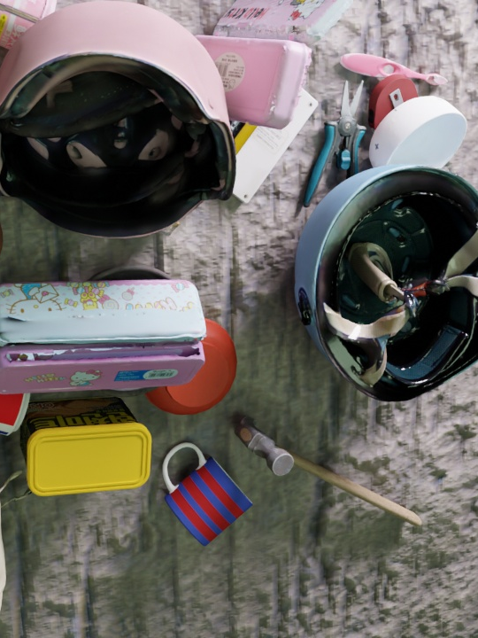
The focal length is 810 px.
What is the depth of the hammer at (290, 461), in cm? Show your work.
Opposite edges: (237, 422), (419, 526)
Actual size parallel to the image plane ~ 26.0 cm
Size in the image = sqrt((419 - 237)**2 + (526 - 422)**2) = 210 px
Distance = focal length * actual size / size in the image = 810 * 26.0 / 210 = 100.3 cm
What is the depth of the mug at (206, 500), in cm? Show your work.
Opposite edges: (166, 454), (228, 526)
Actual size parallel to the image plane ~ 11.4 cm
Size in the image = sqrt((228 - 166)**2 + (526 - 454)**2) = 95 px
Distance = focal length * actual size / size in the image = 810 * 11.4 / 95 = 97.2 cm
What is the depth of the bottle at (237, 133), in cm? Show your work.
Opposite edges: (245, 124), (173, 232)
Actual size parallel to the image plane ~ 13.8 cm
Size in the image = sqrt((245 - 173)**2 + (232 - 124)**2) = 130 px
Distance = focal length * actual size / size in the image = 810 * 13.8 / 130 = 86.0 cm
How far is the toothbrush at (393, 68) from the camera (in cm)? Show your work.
Opposite edges: (340, 59), (446, 81)
Actual size parallel to the image plane ~ 12.2 cm
Size in the image = sqrt((446 - 340)**2 + (81 - 59)**2) = 108 px
Distance = focal length * actual size / size in the image = 810 * 12.2 / 108 = 91.5 cm
